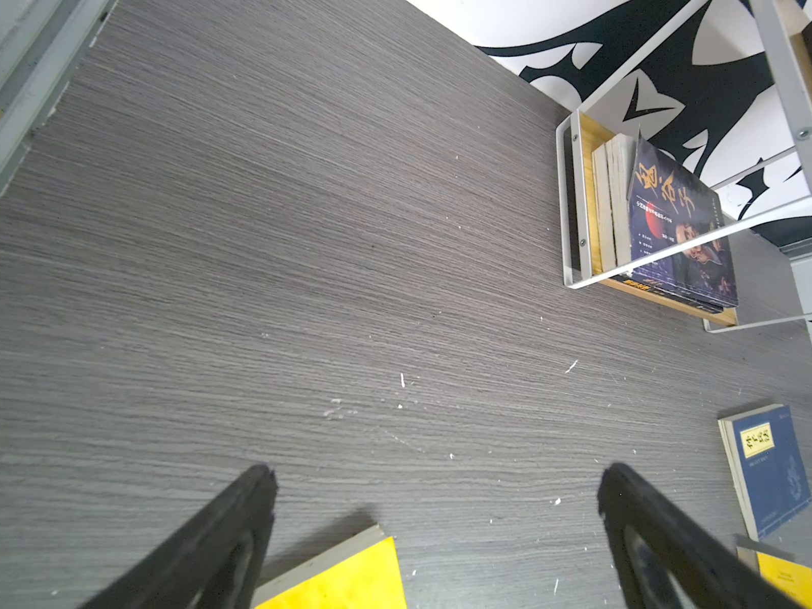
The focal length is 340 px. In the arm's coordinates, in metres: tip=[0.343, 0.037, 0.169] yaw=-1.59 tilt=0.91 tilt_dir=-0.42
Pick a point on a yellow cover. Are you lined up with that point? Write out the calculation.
Yellow cover: pixel (364, 582)
Spot straight below the gripper: (326, 451)
Gap right in the picture ≈ 0.023 m
Gap up in the picture ≈ -0.066 m
Picture right, in the arm's axes = (cos(yaw), sin(yaw)) = (cos(-1.59), sin(-1.59)) = (-0.019, -1.000)
Picture up, in the arm's axes = (-sin(yaw), cos(yaw)) = (1.000, -0.019)
Move = gap right × picture right + gap up × picture up = 0.023 × (-0.019, -1.000) + (-0.066) × (1.000, -0.019) = (-0.066, -0.022) m
Target = tip + move = (0.343, 0.037) + (-0.066, -0.022) = (0.277, 0.015) m
Distance to move = √((-0.066)² + (-0.022)²) = 0.070 m
Lined up (within 0.02 m)? 0.070 ≥ 0.02, so no
